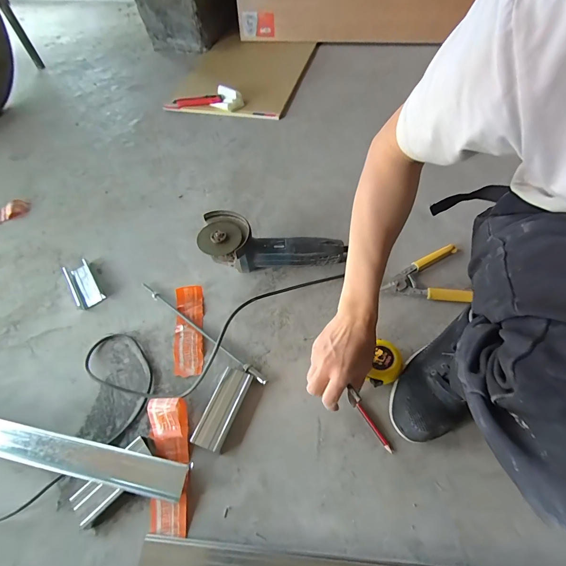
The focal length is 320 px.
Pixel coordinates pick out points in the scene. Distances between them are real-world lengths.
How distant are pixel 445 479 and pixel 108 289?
69.1 centimetres

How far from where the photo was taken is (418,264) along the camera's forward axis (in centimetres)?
61.9

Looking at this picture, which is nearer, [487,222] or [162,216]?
[487,222]

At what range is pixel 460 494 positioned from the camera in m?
0.428

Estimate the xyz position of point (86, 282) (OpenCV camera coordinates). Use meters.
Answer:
(-0.416, -0.001, 0.681)

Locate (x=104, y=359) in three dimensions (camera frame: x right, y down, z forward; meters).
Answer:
(-0.329, 0.142, 0.586)

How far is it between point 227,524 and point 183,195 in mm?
688

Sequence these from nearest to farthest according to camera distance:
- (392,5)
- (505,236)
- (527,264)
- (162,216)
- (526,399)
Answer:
(526,399)
(527,264)
(505,236)
(162,216)
(392,5)

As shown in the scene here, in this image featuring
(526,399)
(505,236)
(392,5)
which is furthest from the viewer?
(392,5)

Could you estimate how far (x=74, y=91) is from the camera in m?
1.135

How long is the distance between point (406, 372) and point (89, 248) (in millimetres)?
697

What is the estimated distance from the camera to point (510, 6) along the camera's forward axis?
0.663 feet

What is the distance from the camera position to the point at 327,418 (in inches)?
19.66

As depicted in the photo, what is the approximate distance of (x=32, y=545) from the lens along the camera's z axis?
1.451 feet

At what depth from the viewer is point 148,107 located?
1.043 m

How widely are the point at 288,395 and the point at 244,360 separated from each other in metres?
0.099

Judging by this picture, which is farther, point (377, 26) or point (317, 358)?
point (377, 26)

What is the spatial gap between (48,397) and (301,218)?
59.8 centimetres

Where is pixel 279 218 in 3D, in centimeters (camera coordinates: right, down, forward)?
(-0.9, -14.7, 74.1)

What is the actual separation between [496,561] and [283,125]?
0.999 m

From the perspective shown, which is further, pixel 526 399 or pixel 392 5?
pixel 392 5

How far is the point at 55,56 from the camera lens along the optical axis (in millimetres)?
1254

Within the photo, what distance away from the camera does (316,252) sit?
2.030 ft
